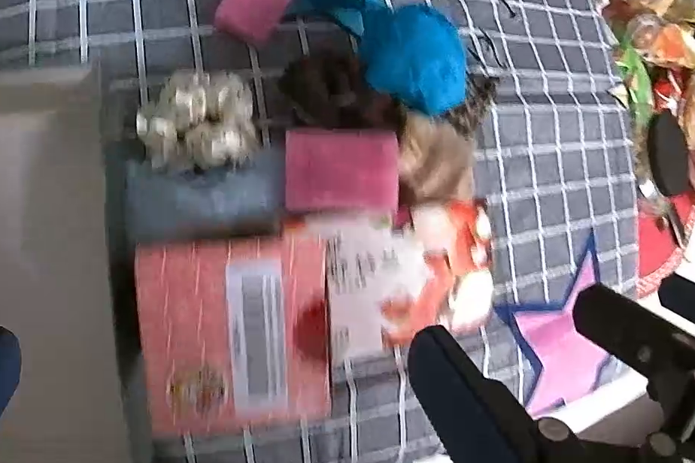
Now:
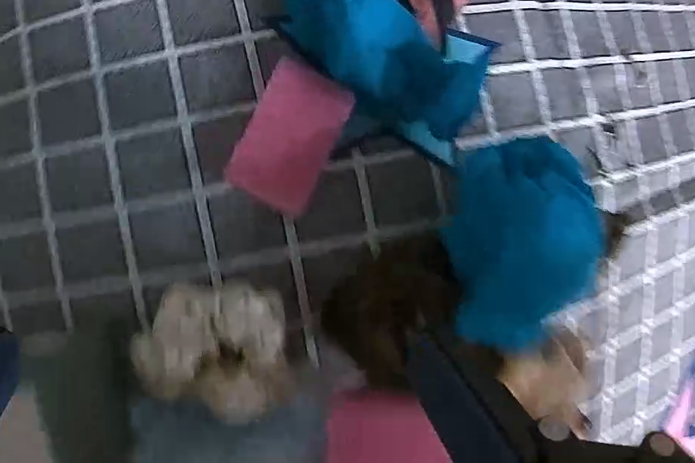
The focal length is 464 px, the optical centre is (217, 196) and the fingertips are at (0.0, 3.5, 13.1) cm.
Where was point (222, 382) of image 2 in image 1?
[208, 129]
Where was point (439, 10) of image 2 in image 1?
out of view
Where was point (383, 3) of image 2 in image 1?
out of view
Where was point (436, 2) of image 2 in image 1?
out of view
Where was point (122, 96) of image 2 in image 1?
out of view
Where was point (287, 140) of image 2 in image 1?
out of view
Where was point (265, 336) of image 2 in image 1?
[240, 99]
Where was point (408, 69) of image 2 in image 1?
out of view
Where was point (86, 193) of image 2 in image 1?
[115, 25]
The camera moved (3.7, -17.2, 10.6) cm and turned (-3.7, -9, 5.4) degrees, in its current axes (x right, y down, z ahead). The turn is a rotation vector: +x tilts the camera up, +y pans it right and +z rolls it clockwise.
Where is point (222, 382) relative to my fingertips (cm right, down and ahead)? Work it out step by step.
In image 1: (208, 129)
Lens distortion: small
Corrected for the turn = (208, 129) rotated by (3.7, 9, -5.4) degrees = (274, 95)
Shift in y = 95 − 382 = -287 px
Pixels from centre = 95 − 196 = -101 px
Depth = (focal length × move down − pixels from centre × move ahead) / shift = (464 × (-17.2) − (-101) × 10.6) / (-287) = (-7980.8 − (-1070.6)) / (-287) = -6910.2 / (-287) = 24.1 cm
Right of the camera ≈ 0.3 cm
Down from the camera ≈ 10.2 cm
Offset = (right, down, depth) − fingertips = (0.3, 10.2, 24.1) − (0.0, 3.5, 13.1) = (0.3, 6.7, 11.0) cm
Is that point where the fingertips would close? no
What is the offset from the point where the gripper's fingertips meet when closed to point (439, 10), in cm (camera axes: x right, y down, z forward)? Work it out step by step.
In image 1: out of view, so can't triangulate
Depth ≈ 23.4 cm
Right of the camera ≈ 13.0 cm
Down from the camera ≈ -10.9 cm
Offset = (right, down, depth) − fingertips = (13.0, -10.9, 23.4) − (0.0, 3.5, 13.1) = (13.0, -14.4, 10.3) cm
Is that point where the fingertips would close? no
